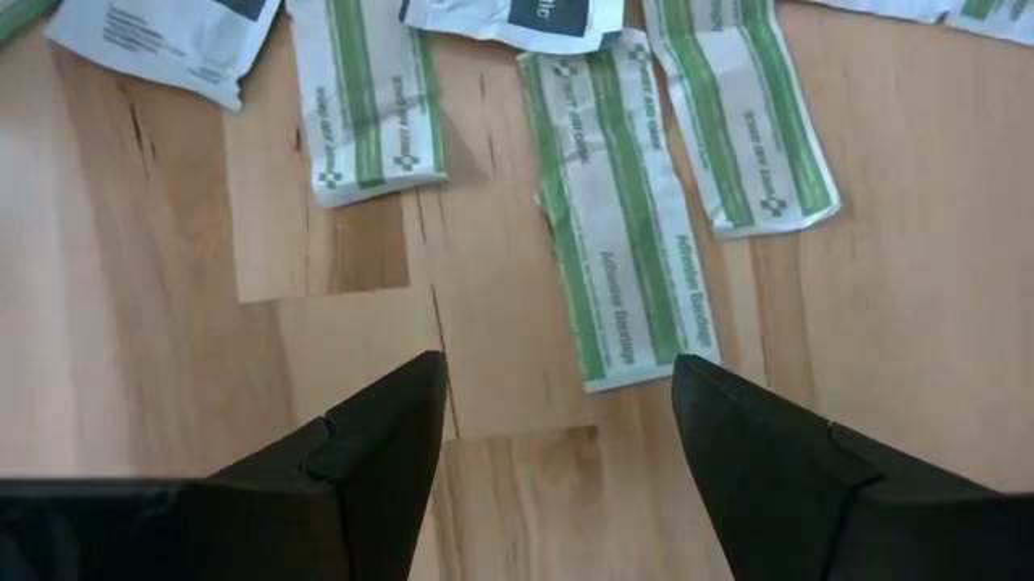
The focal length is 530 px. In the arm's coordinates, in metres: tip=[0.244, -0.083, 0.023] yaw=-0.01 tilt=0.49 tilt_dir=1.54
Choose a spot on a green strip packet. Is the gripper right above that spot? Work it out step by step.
Green strip packet: at (769, 194)
Going straight down, the gripper lands at: (561, 386)
Gap right in the image ≈ 0.053 m
Gap up in the image ≈ 0.049 m
Image right, in the arm's axes = (cos(yaw), sin(yaw)) = (cos(-0.01), sin(-0.01)) = (1.000, -0.010)
Image up, in the arm's axes = (-sin(yaw), cos(yaw)) = (0.010, 1.000)
Move = gap right × image right + gap up × image up = 0.053 × (1.000, -0.010) + 0.049 × (0.010, 1.000) = (0.053, 0.048) m
New position = tip + move = (0.244, -0.083) + (0.053, 0.048) = (0.297, -0.035) m
Length of the move = √(0.053² + 0.048²) = 0.072 m
Lined up (within 0.02 m)? 0.072 ≥ 0.02, so no
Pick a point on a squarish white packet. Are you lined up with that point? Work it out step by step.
Squarish white packet: at (554, 26)
Going straight down, the gripper lands at: (561, 386)
Gap right in the image ≈ -0.002 m
Gap up in the image ≈ 0.091 m
Image right, in the arm's axes = (cos(yaw), sin(yaw)) = (cos(-0.01), sin(-0.01)) = (1.000, -0.010)
Image up, in the arm's axes = (-sin(yaw), cos(yaw)) = (0.010, 1.000)
Move = gap right × image right + gap up × image up = -0.002 × (1.000, -0.010) + 0.091 × (0.010, 1.000) = (-0.001, 0.091) m
New position = tip + move = (0.244, -0.083) + (-0.001, 0.091) = (0.243, 0.008) m
Length of the move = √((-0.001)² + 0.091²) = 0.091 m
Lined up (within 0.02 m)? 0.091 ≥ 0.02, so no
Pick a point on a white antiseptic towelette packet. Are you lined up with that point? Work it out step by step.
White antiseptic towelette packet: at (611, 200)
Going straight down, the gripper lands at: (561, 386)
Gap right in the image ≈ 0.013 m
Gap up in the image ≈ 0.046 m
Image right, in the arm's axes = (cos(yaw), sin(yaw)) = (cos(-0.01), sin(-0.01)) = (1.000, -0.010)
Image up, in the arm's axes = (-sin(yaw), cos(yaw)) = (0.010, 1.000)
Move = gap right × image right + gap up × image up = 0.013 × (1.000, -0.010) + 0.046 × (0.010, 1.000) = (0.013, 0.046) m
New position = tip + move = (0.244, -0.083) + (0.013, 0.046) = (0.257, -0.037) m
Length of the move = √(0.013² + 0.046²) = 0.048 m
Lined up (within 0.02 m)? 0.048 ≥ 0.02, so no
